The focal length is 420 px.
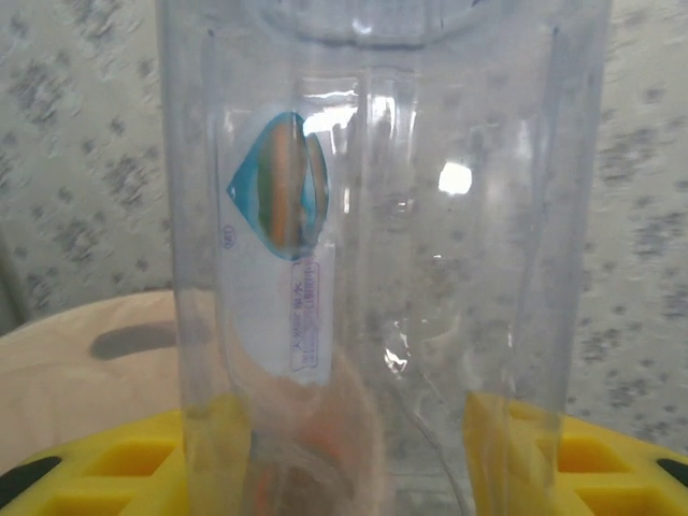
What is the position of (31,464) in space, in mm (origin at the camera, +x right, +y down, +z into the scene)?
(-47, 30, 62)

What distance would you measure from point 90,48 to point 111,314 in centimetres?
19.7

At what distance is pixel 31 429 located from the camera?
30.5 centimetres

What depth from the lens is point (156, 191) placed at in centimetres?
36.1

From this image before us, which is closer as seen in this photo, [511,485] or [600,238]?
[511,485]

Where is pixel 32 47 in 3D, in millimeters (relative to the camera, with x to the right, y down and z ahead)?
(-232, -155, 306)

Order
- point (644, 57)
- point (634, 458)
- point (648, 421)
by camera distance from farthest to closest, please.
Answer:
point (648, 421)
point (644, 57)
point (634, 458)

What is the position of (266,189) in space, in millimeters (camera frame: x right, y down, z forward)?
(-72, -59, 364)

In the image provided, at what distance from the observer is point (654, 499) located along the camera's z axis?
5.6cm

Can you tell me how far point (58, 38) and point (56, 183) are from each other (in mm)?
118

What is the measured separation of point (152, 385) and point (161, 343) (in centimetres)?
4.4

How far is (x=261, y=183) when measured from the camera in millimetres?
363

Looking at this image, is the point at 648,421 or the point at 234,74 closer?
the point at 234,74

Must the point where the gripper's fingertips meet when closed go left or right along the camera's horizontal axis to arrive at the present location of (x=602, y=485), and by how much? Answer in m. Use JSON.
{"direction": "right", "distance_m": 0.033}

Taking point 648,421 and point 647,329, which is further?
point 648,421

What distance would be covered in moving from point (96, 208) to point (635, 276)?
0.50 m

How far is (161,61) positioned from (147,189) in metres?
0.11

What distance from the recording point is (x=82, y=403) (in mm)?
332

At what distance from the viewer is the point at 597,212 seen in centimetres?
35.9

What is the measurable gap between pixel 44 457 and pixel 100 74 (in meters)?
0.33

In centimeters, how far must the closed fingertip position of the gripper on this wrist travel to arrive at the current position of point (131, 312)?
28.9

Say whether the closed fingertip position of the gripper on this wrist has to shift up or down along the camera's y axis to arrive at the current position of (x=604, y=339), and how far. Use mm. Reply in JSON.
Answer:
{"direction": "down", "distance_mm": 48}

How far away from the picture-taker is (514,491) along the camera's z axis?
6.6cm

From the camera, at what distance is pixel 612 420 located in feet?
1.61

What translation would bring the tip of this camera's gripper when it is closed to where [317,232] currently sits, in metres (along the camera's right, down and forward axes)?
(-0.030, -0.058, 0.290)

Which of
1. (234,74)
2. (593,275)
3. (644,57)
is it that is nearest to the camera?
(644,57)

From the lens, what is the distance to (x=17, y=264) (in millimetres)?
402
